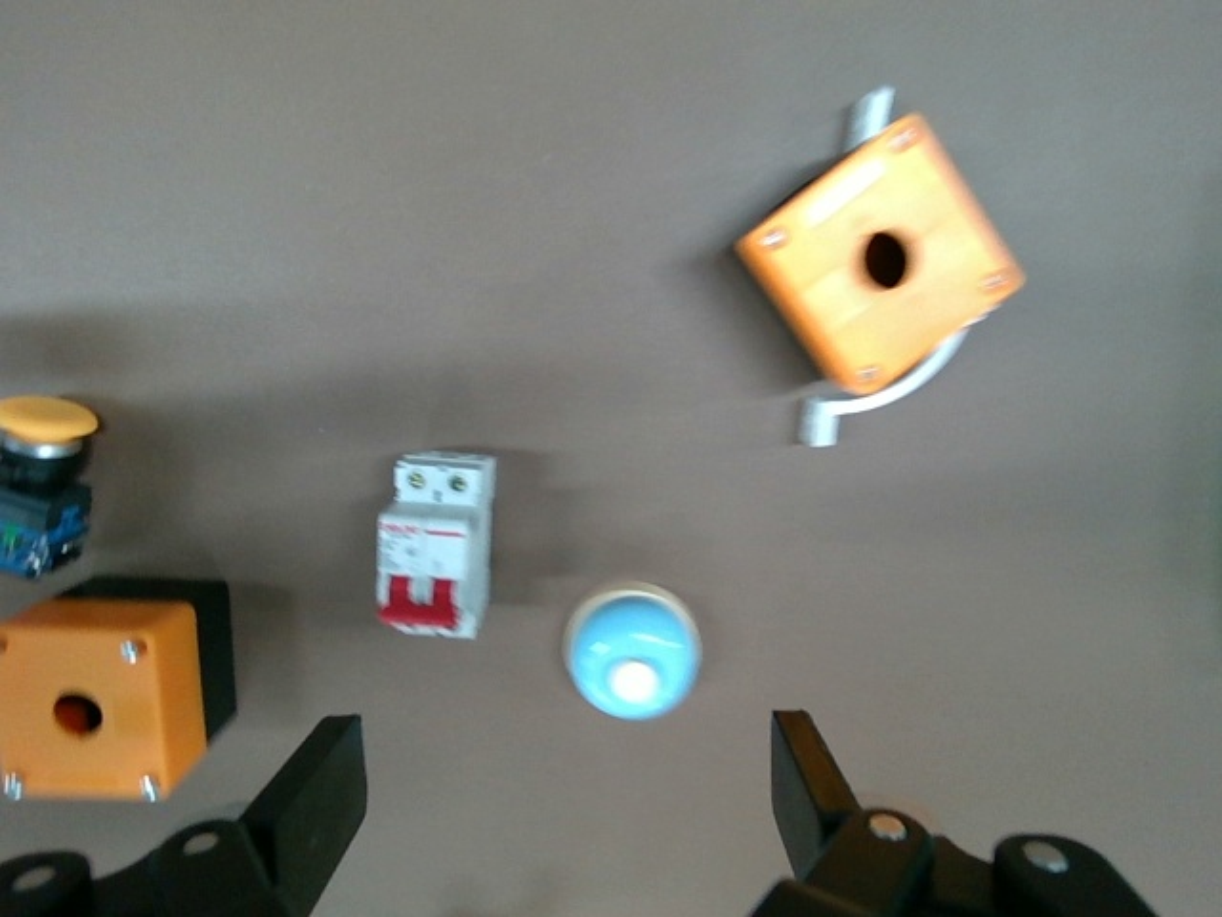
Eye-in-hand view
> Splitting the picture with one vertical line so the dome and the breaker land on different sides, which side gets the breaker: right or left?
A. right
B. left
B
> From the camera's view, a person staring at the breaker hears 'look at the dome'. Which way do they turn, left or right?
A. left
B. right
B
